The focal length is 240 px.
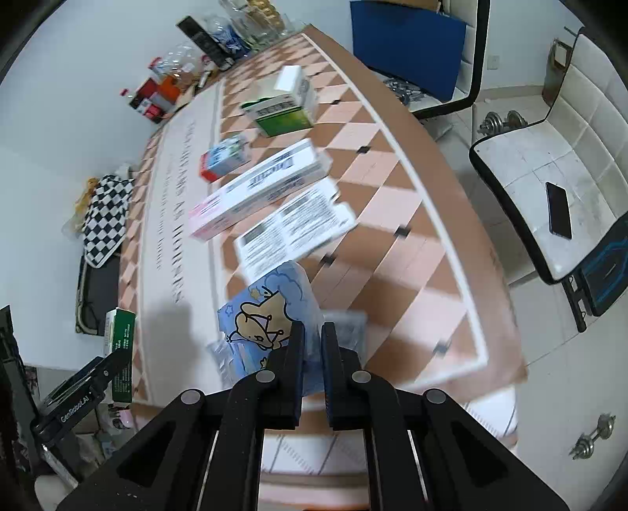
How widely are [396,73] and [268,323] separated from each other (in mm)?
978

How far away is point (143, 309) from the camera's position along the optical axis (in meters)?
0.373

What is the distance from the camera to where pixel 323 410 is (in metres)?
0.207

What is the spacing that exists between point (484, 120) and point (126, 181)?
1768 millimetres

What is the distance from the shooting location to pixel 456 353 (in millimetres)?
172

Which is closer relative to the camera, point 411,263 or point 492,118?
point 411,263

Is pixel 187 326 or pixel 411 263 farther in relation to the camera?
pixel 187 326

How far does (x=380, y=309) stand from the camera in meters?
0.210

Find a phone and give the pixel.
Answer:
[559,210]

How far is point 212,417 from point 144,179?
0.696 meters

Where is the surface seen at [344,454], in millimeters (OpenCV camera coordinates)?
(33, 187, 187)

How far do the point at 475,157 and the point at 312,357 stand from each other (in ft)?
2.358

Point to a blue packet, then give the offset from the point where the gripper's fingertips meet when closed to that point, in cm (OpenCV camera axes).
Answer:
[267, 307], offset (-2.7, -1.3, 1.1)

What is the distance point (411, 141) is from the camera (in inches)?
9.18

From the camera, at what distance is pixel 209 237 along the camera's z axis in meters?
0.321

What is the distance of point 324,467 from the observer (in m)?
0.189

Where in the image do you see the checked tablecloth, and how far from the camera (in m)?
[392,219], 0.224 m

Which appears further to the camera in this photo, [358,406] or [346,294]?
[346,294]

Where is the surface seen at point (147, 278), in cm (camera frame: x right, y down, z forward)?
(-31.2, 2.1, 38.6)

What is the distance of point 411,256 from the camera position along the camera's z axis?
209 millimetres
